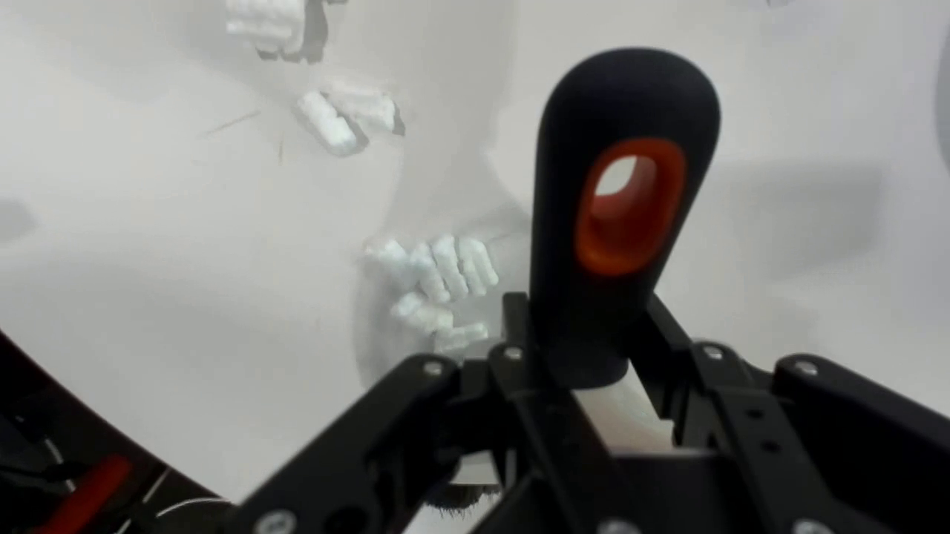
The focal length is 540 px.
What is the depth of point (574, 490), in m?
0.077
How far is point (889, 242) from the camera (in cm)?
28.3
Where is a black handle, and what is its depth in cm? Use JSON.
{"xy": [634, 102], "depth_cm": 10.0}
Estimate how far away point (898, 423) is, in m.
0.100
